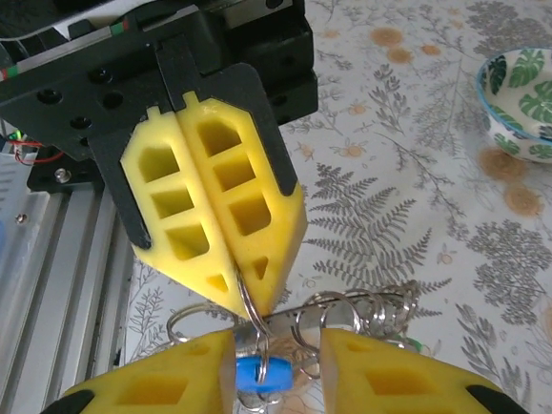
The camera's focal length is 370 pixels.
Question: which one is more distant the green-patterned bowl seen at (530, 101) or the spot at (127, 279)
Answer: green-patterned bowl seen at (530, 101)

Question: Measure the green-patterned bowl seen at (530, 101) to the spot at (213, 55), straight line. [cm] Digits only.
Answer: 36.1

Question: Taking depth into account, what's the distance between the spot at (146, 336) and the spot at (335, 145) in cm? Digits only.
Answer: 22.9

